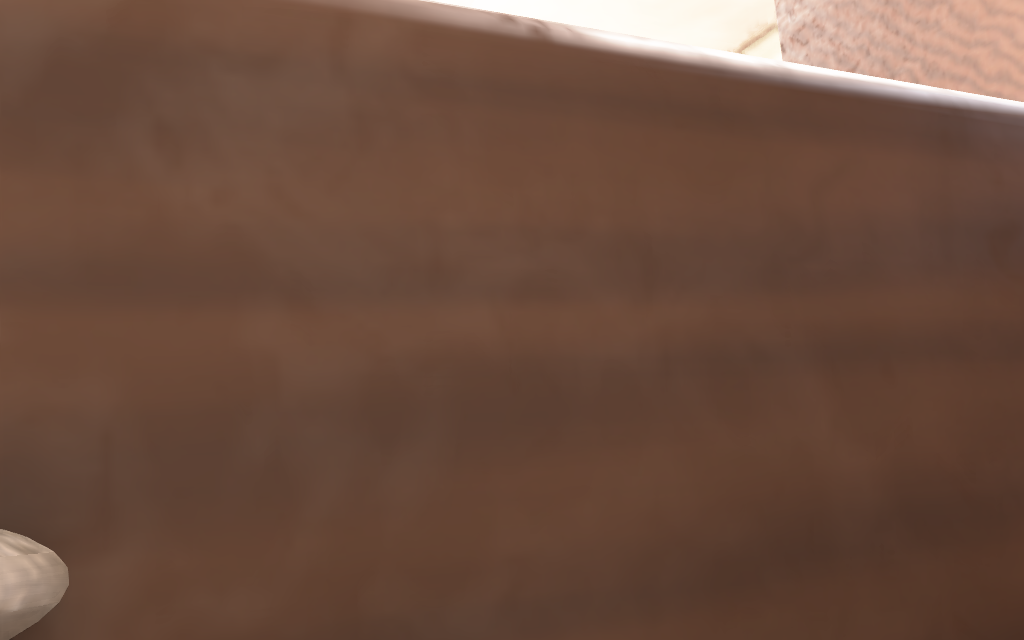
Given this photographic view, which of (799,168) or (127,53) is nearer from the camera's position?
(127,53)

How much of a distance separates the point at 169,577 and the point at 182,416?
36 millimetres

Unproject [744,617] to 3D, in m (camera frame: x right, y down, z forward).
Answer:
(0.068, 0.086, 0.274)

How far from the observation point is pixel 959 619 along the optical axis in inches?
12.18

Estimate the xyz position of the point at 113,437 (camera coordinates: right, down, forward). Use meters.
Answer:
(-0.090, 0.027, 0.213)

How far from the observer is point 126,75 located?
23.1 centimetres

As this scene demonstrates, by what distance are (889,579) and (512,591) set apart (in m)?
0.132

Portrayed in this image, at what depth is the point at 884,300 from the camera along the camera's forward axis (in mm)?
325

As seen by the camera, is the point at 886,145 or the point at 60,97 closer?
the point at 60,97

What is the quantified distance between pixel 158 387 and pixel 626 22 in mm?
4379

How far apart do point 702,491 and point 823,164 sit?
0.126 meters

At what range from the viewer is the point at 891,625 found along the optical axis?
0.297 m

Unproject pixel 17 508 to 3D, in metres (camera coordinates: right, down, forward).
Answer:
(-0.106, 0.040, 0.202)

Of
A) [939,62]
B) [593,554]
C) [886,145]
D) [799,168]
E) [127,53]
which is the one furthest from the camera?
[939,62]

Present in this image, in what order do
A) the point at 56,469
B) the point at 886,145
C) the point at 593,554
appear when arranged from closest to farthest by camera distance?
the point at 56,469 < the point at 593,554 < the point at 886,145

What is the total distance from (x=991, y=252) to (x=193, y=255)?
286 millimetres

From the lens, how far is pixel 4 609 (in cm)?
18.2

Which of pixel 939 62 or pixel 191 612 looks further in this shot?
pixel 939 62

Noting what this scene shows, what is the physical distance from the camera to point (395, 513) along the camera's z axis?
23.7cm

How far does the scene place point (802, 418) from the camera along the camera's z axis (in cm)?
29.9

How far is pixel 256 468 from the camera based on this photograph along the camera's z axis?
225 millimetres

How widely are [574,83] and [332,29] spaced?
2.95 inches

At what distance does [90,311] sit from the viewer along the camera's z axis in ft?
0.710
